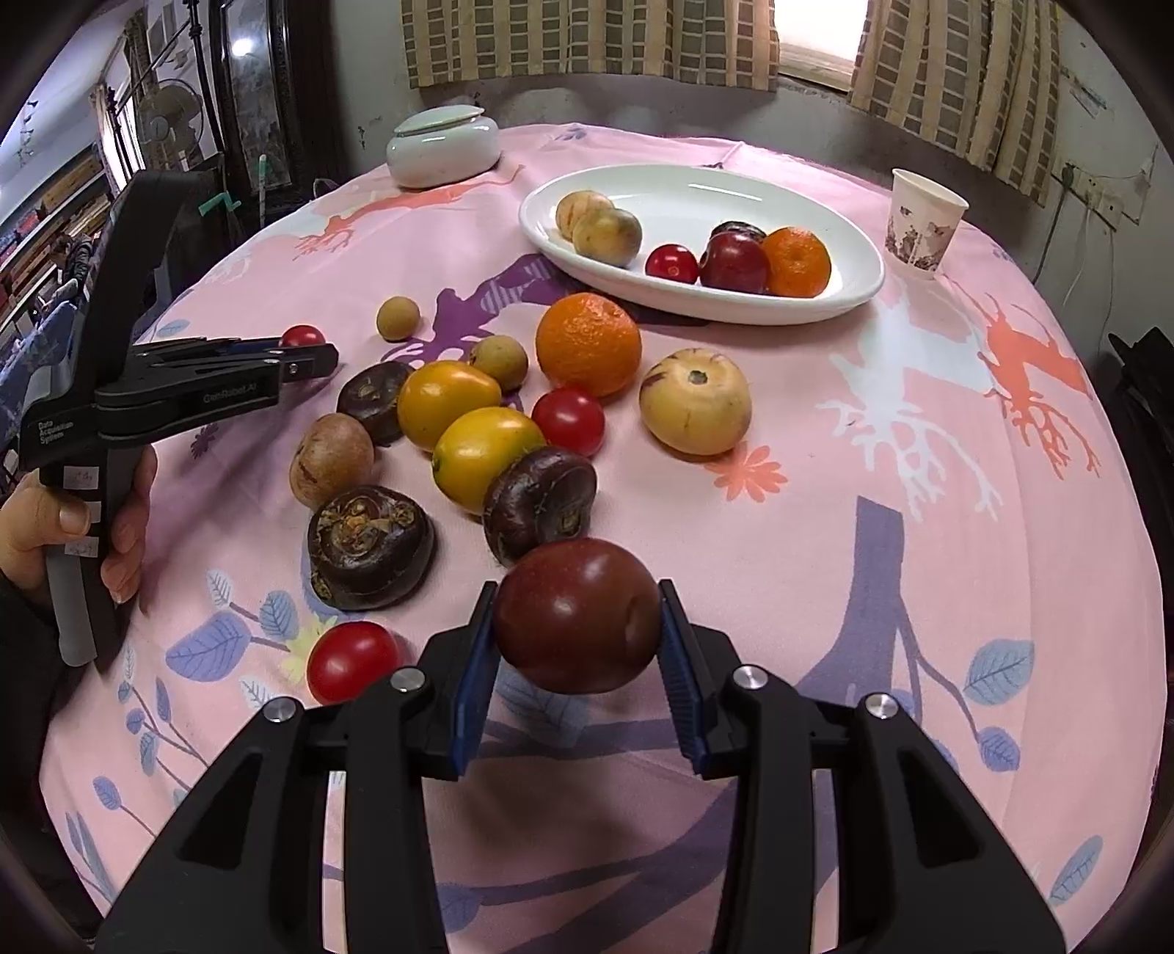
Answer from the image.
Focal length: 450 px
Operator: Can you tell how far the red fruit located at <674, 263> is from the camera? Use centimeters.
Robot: Roughly 21.5 centimeters from the viewpoint.
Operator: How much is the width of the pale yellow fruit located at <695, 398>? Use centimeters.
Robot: It measures about 4.4 centimeters.
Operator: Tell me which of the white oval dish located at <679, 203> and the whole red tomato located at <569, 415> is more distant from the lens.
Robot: The farther one is the white oval dish.
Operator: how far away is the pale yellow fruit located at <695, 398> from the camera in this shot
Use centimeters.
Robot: That's 16.2 centimeters.
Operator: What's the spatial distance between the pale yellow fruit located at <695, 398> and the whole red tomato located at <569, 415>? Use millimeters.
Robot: Just about 48 millimeters.
